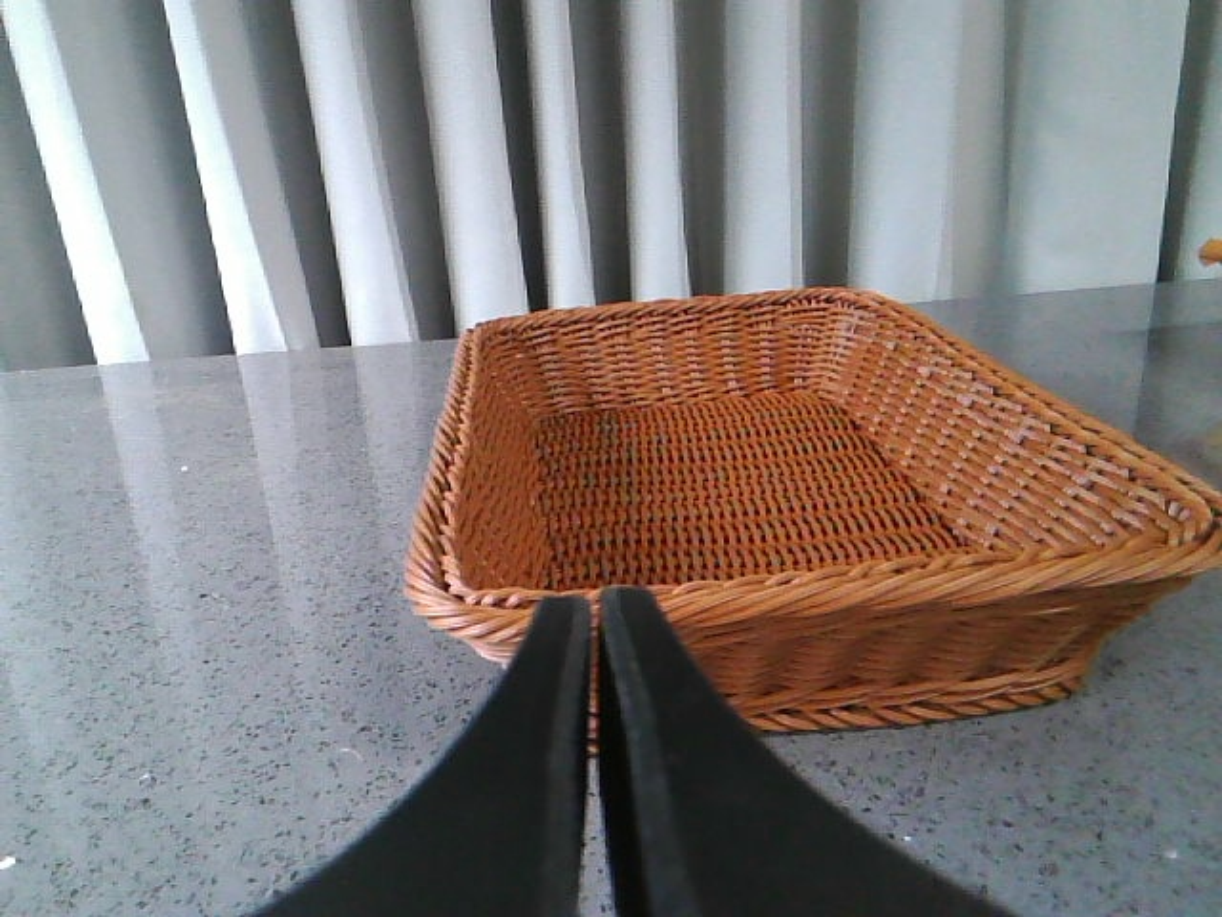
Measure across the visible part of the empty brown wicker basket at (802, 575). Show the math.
Actual size ≈ 25.8 cm
Opposite edges: (441, 417), (1162, 597)
Size in pixels = √((1162 − 441)² + (597 − 417)²) = 743 px
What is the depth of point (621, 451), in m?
0.48
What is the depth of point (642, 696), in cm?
8.6
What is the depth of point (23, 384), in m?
0.70
